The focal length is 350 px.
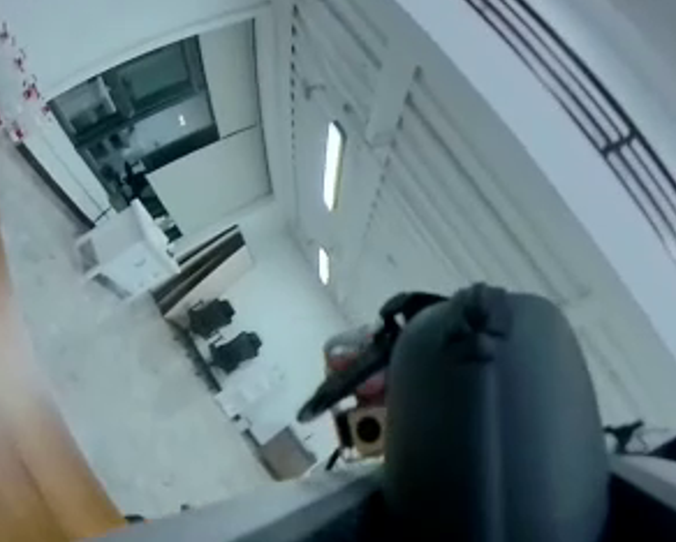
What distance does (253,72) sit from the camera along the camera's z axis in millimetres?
3921

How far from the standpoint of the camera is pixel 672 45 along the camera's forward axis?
73.27 inches

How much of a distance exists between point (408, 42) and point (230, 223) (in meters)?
4.350

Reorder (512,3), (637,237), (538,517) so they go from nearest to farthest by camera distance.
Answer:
(538,517) → (637,237) → (512,3)

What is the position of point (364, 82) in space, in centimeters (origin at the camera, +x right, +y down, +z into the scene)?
(11.9, -143.9, 258.9)

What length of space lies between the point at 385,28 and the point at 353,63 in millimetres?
816

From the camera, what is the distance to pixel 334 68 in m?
2.871

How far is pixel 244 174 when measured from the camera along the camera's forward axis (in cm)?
513.7

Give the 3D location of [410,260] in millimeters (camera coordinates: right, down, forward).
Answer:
(678, -105, 3327)

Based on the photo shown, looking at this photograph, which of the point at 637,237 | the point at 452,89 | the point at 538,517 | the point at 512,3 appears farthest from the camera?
the point at 512,3

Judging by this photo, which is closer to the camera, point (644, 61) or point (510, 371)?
point (510, 371)

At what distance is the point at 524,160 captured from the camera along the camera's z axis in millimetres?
1410

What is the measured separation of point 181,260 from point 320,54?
3.467 m

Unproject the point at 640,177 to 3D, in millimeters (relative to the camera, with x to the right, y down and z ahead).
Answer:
(1721, -619, 1506)

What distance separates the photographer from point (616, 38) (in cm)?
222.0

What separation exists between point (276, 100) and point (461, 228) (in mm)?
2945

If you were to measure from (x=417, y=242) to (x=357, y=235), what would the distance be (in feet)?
3.514

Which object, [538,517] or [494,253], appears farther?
[494,253]

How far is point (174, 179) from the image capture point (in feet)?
14.853

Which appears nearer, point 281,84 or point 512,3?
point 512,3

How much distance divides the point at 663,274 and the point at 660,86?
235.5 centimetres

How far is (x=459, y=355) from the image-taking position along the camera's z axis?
0.255 ft

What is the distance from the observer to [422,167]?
243.4cm
